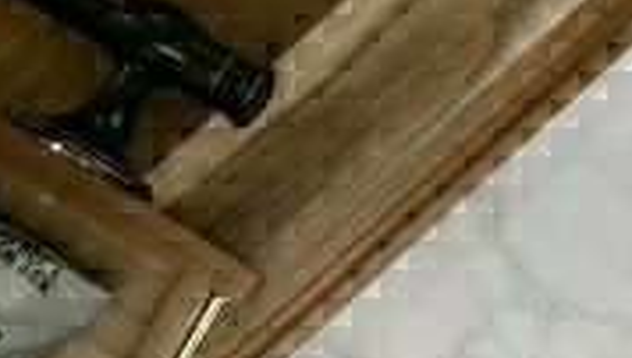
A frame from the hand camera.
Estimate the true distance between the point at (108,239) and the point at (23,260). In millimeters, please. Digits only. 34
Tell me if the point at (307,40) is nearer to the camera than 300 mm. No.
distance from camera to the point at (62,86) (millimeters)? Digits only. 434
